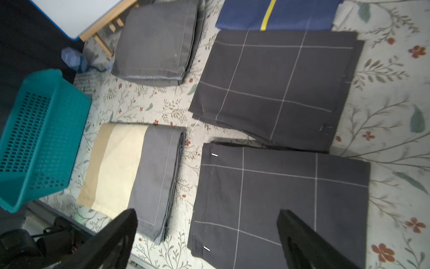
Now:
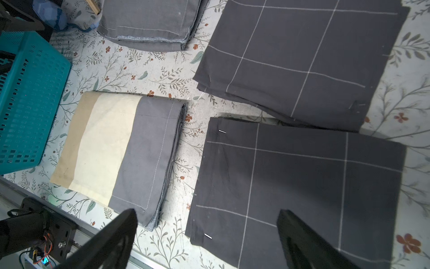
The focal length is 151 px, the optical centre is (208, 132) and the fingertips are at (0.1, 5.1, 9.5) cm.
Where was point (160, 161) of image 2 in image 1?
[164, 182]
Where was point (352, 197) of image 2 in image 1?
[324, 211]
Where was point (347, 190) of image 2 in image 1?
[319, 205]
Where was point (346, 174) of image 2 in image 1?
[317, 190]
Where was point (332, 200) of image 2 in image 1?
[308, 214]
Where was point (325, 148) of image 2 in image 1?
[299, 168]
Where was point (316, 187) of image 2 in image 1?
[294, 202]
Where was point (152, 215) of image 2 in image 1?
[159, 231]
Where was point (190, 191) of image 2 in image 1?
[191, 208]
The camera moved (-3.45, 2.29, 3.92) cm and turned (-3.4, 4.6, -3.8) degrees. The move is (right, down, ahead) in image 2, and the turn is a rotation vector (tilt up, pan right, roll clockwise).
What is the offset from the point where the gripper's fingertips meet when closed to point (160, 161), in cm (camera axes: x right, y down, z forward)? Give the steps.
In image 1: (164, 182)
Lens distortion: small, but non-square pixels can throw off triangulation
Depth ≈ 26.0 cm
Right of the camera ≈ -8.4 cm
Down from the camera ≈ 4.7 cm
Offset = (right, down, depth) − fingertips = (-8.4, 4.7, 26.0) − (0.1, 5.1, 9.5) = (-8.5, -0.4, 16.5) cm
Between the fingers? no
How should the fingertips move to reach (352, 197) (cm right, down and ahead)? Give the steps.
In image 1: (324, 211)
Lens distortion: small
With the camera's turn undone = (324, 211) rotated by (3.4, -4.6, 3.8) degrees = (298, 203)
Disparity in x = 298 − 352 = -54 px
Pixels from centre = 298 − 208 = 90 px
Depth = (focal length × move right − pixels from centre × move ahead) ÷ disparity = (151 × (-3.45) − 90 × 3.92) ÷ (-54) = (-520.95 − 352.8) ÷ (-54) = -873.75 ÷ (-54) = 16.2 cm
Right of the camera ≈ 15.6 cm
Down from the camera ≈ 6.6 cm
Offset = (right, down, depth) − fingertips = (15.6, 6.6, 16.2) − (0.1, 5.1, 9.5) = (15.5, 1.5, 6.7) cm
Between the fingers? no
